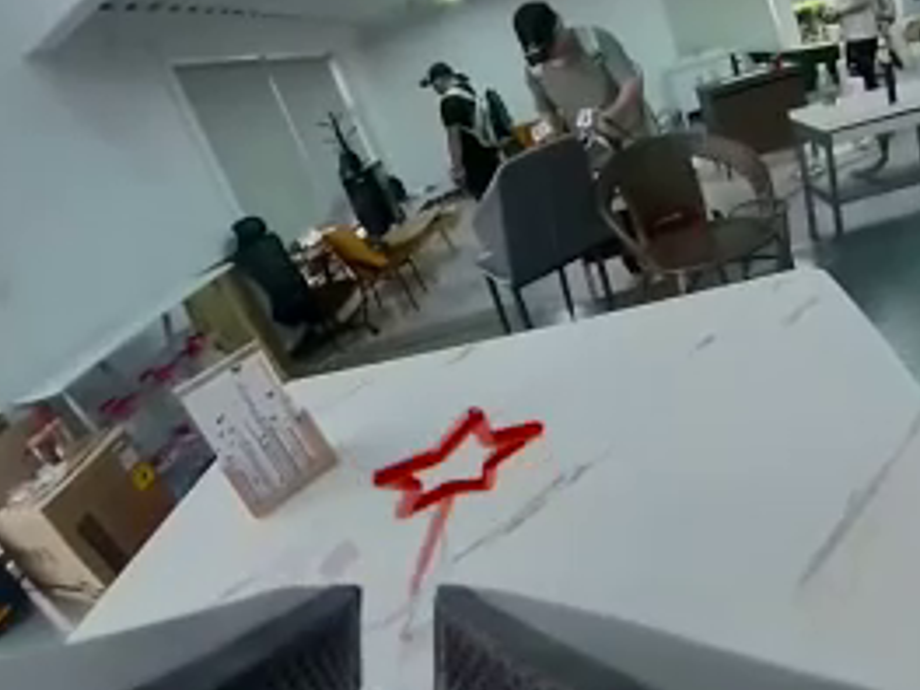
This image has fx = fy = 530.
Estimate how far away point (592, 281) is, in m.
2.72
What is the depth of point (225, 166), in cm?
408.3
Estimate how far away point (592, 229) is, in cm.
167.9
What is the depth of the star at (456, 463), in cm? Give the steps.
Real size ≈ 12.3 cm
Endpoints: (399, 502), (516, 425)
Apparent size = √((516 - 399)² + (502 - 425)²) = 140 px
Distance from the camera = focal length × real size / apparent size = 530 × 12.3 / 140 = 46.6 cm
